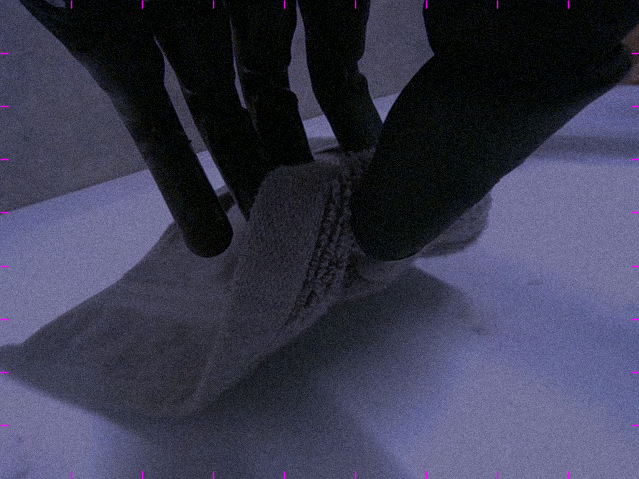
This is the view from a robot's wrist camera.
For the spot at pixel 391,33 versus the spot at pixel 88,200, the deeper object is the spot at pixel 391,33.
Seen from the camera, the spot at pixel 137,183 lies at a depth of 644mm.
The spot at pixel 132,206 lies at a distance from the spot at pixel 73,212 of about 97mm.
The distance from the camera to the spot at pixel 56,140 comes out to 630mm.
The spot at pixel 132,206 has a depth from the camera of 536mm.
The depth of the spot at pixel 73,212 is 556mm.
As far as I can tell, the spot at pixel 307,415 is 180mm from the camera.
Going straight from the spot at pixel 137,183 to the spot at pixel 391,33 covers 698mm.
